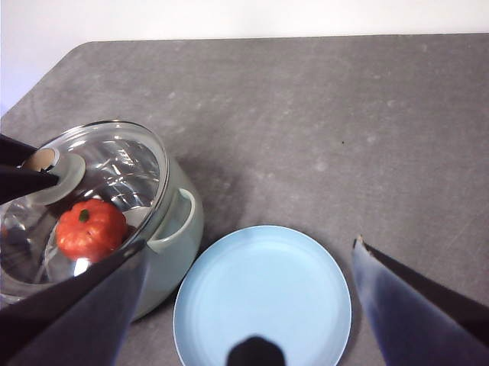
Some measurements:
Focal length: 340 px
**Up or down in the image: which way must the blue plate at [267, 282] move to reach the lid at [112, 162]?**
Up.

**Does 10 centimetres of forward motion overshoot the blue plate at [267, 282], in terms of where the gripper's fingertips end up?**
No.

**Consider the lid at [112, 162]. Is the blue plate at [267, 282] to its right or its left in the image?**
Right.

